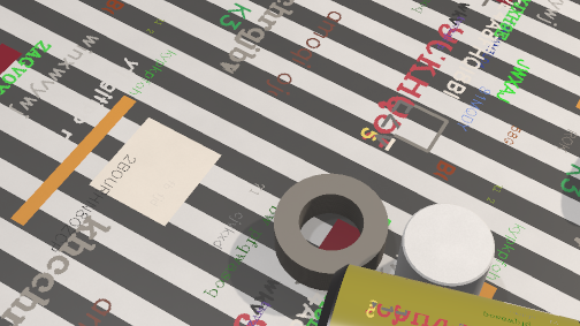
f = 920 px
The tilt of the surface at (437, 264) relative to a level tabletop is 0°.
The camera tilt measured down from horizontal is 57°.
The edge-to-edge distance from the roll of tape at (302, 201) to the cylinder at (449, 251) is 0.8 cm.
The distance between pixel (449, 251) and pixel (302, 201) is 8.1 cm.
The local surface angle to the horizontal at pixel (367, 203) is 0°.
